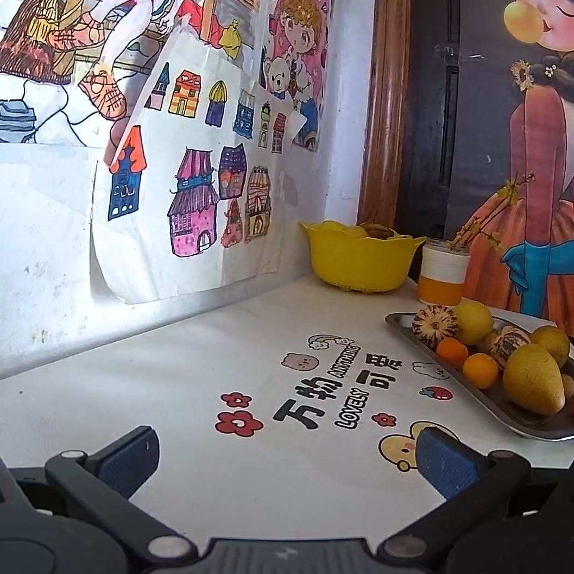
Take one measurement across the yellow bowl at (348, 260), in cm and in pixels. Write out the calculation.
True size ≈ 16.0 cm
Edges: (310, 250), (409, 267)
Apparent size = √((409 - 310)² + (267 - 250)²) = 100 px
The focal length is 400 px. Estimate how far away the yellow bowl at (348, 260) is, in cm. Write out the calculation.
Distance from the camera = focal length · true size / apparent size = 400 · 16.0 / 100 = 64.0 cm
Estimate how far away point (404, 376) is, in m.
0.352
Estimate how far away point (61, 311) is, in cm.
26.6
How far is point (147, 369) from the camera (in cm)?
28.5
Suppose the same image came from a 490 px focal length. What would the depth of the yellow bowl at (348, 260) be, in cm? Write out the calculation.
Distance from the camera = focal length · true size / apparent size = 490 · 16.0 / 100 = 78.4 cm
